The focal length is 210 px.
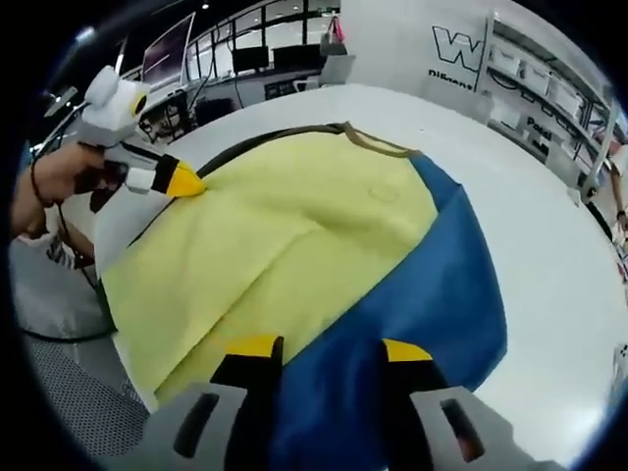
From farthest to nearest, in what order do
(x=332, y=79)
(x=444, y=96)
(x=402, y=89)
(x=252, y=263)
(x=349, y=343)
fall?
(x=402, y=89) → (x=332, y=79) → (x=444, y=96) → (x=252, y=263) → (x=349, y=343)

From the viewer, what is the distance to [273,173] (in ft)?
0.730

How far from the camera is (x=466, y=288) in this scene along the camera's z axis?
13.6 centimetres

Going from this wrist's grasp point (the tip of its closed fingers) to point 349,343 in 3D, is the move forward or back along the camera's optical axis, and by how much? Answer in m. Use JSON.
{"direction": "back", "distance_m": 0.019}

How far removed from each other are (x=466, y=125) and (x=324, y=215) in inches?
28.98

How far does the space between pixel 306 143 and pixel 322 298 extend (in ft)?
0.732

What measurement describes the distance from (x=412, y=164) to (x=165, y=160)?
0.313 meters

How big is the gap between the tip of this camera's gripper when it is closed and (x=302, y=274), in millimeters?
49

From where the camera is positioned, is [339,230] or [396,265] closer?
[396,265]

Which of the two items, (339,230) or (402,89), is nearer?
(339,230)

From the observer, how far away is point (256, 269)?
5.78 inches

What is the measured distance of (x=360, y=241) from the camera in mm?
169

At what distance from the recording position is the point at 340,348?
0.352 ft

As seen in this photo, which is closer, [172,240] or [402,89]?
[172,240]

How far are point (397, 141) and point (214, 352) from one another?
0.383 meters

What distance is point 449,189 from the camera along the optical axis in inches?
8.66

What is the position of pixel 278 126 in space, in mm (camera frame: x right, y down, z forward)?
(-93, -234, 354)

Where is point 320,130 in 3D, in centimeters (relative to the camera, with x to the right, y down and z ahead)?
(-0.8, -18.5, 30.1)

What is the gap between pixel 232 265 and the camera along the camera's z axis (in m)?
0.148

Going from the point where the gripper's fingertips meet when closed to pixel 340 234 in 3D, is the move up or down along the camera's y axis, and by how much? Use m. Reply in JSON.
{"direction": "up", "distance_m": 0.064}

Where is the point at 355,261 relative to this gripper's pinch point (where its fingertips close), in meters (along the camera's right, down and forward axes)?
(0.012, -0.043, 0.029)

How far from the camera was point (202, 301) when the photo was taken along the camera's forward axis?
12.7 centimetres

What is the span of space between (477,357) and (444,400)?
8.8cm

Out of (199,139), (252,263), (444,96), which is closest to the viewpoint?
(252,263)

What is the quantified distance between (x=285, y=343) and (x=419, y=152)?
1.046 feet

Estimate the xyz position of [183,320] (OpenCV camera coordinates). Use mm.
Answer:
(-102, 55, 117)

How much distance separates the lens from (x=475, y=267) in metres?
0.148
